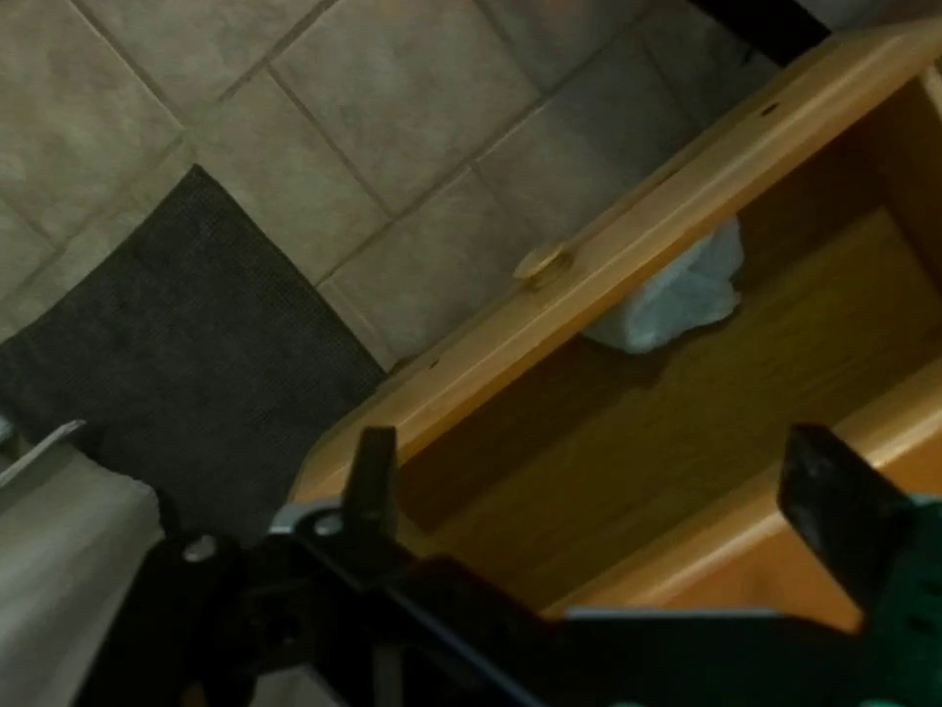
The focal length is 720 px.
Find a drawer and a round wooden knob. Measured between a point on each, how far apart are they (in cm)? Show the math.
Drawer: pixel (583, 450), depth ~ 62.2 cm
Round wooden knob: pixel (548, 261), depth ~ 49.1 cm
Gap across the image ~ 15.3 cm
Depth gap = 62.2 - 49.1 = 13.1 cm
Straight-line distance = sqrt(gap across the image**2 + depth gap**2) = sqrt(15.3**2 + 13.1**2) = 20.1 cm
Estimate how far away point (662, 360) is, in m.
0.59
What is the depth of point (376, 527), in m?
0.12
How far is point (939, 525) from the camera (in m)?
0.12
